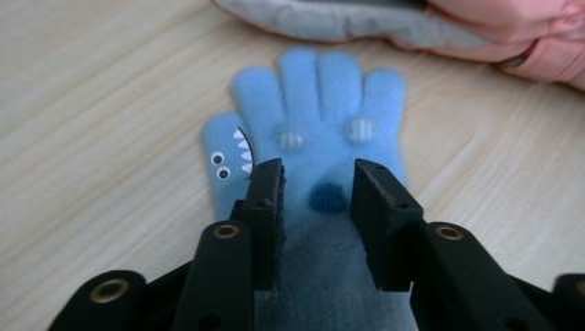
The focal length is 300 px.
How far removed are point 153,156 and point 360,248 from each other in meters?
0.09

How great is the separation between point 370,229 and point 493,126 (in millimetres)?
92

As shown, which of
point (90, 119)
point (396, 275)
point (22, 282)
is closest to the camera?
point (396, 275)

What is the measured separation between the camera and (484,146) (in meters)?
0.13

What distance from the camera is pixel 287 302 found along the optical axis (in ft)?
0.35

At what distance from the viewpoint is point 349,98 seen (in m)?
0.13

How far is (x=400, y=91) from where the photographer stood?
0.14m

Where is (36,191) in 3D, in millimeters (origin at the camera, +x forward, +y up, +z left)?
(119, -10, 103)

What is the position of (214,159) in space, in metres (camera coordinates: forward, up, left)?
(0.125, 0.003, 0.033)

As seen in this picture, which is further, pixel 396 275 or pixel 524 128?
pixel 524 128

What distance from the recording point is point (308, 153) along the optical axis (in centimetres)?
12.7

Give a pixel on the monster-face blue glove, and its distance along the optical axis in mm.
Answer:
[313, 148], 128 mm

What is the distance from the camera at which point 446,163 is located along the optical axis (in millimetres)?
127

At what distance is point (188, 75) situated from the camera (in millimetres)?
140

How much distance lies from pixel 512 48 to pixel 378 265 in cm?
10.7

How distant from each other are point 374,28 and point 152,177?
11.2cm

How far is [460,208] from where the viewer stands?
0.12 meters

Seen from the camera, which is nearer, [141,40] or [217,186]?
[217,186]
